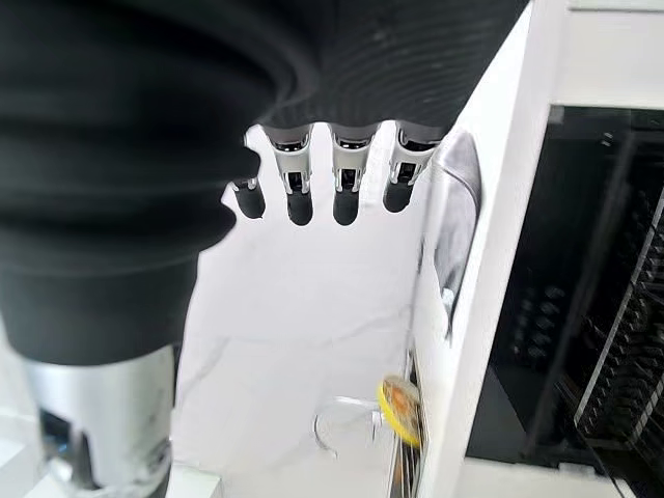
### What is the depth separation between the spot at pixel (408,136) and the spot at pixel (553,291), the farther of the two in millimetres? Return JSON.
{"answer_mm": 359}

### Depth comparison between the spot at pixel (565,478) and the spot at pixel (198,192): which is farther? Return JSON.
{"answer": "spot at pixel (565,478)"}

### Can you tell how far the spot at pixel (626,329) is from the camera in millimetres? Return JSON.
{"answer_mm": 481}

### is the spot at pixel (307,172) behind the spot at pixel (483,258) depth-wise
Return JSON.
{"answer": false}

### Measure the spot at pixel (565,478) to the spot at pixel (626,329), straight line. Report lengths in millimetres. Return JSON.
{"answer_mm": 307}

### Please compute the straight-line distance between the spot at pixel (553,291) and the spot at pixel (198,192). Report lengths in millimetres. Return JSON.
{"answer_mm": 556}

